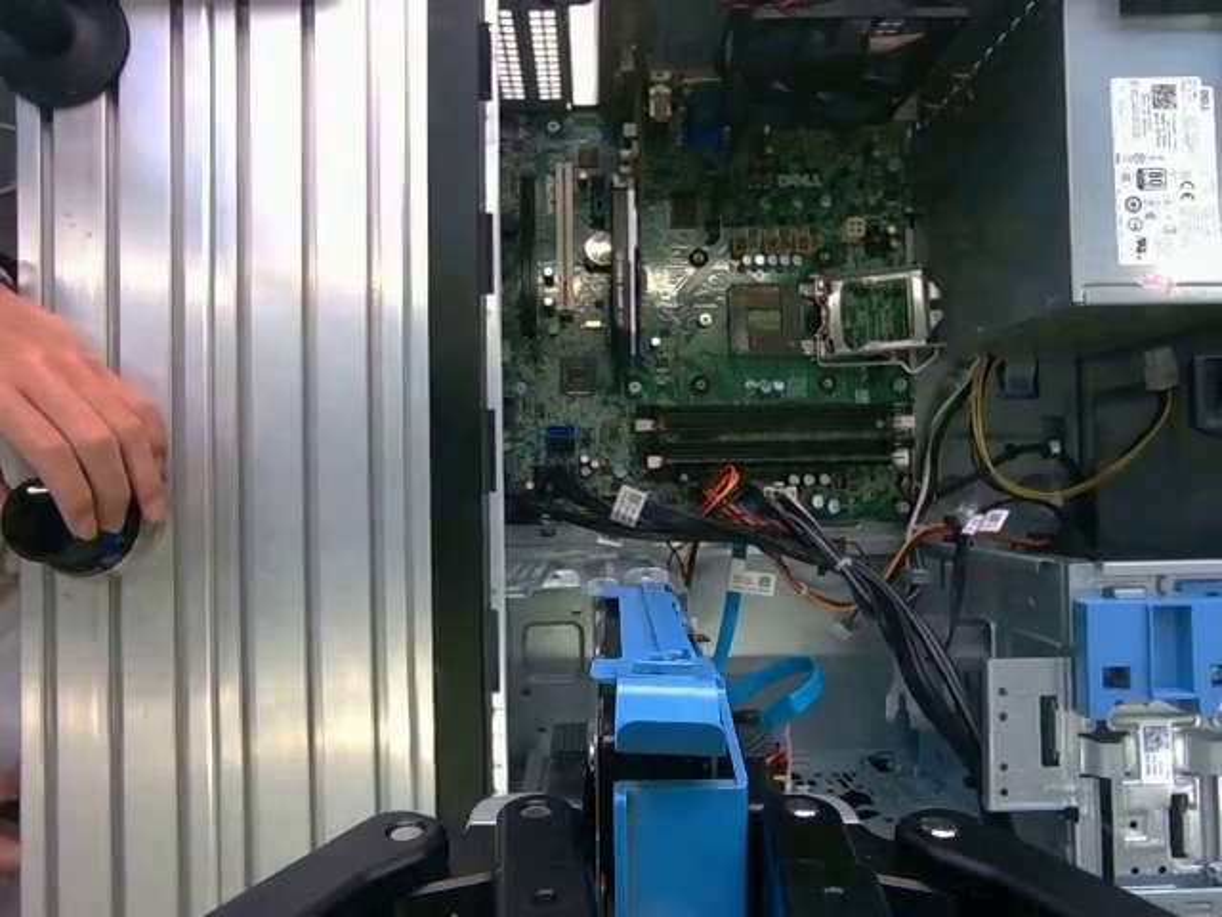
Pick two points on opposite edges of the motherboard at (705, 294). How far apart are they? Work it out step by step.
Actual span ≈ 20.3 cm
Endpoints: (700, 491), (710, 150)
Span in pixels = √((710 − 700)² + (491 − 150)²) = 341 px
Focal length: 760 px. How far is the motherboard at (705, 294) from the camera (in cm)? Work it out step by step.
Depth = focal length × actual span ÷ span in pixels = 760 × 20.3 ÷ 341 = 45.2 cm
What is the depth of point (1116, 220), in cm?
30.8
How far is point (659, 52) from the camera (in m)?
0.391
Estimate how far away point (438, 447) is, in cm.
28.4
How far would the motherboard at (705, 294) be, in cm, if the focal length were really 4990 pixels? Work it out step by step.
Depth = focal length × actual span ÷ span in pixels = 4990 × 20.3 ÷ 341 = 297.1 cm
